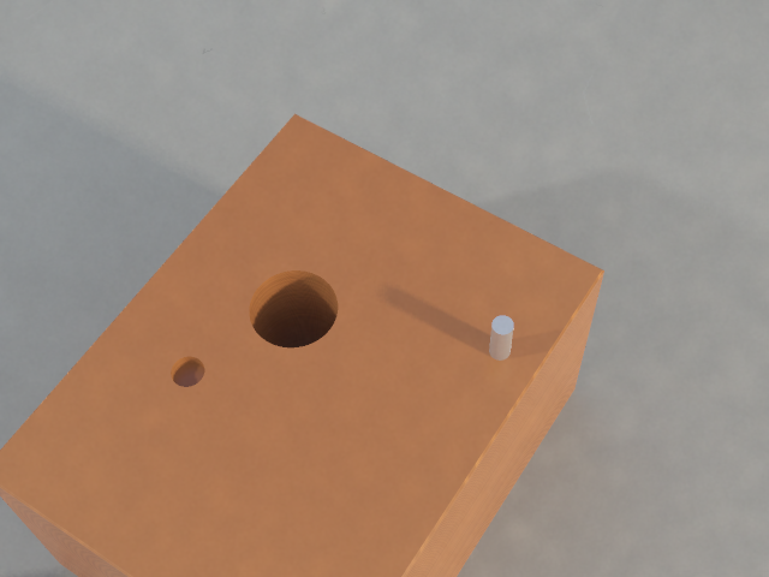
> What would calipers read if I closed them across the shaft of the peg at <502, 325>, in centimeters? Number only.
0.5
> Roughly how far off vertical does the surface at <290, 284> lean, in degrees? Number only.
0
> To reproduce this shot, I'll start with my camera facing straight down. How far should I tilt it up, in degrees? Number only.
31
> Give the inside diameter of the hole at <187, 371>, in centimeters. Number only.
0.7
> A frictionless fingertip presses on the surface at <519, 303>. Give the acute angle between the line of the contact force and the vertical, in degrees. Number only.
0
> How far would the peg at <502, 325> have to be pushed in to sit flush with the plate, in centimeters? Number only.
1.1
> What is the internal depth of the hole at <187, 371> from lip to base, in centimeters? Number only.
0.3
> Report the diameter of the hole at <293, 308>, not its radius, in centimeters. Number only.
2.0
